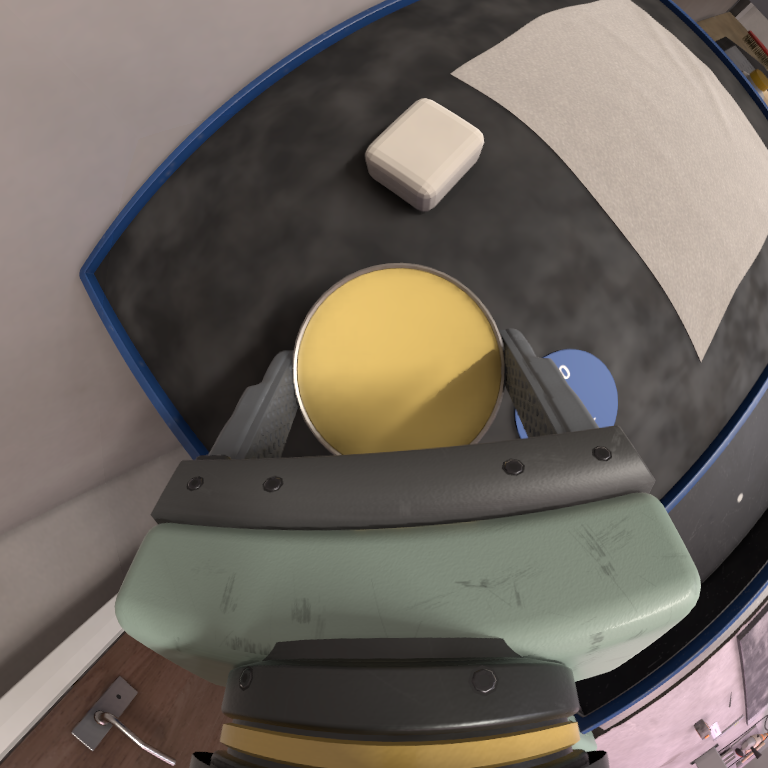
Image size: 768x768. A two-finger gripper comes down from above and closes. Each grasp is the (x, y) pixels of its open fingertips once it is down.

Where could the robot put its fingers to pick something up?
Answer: [[354, 178], [488, 147]]

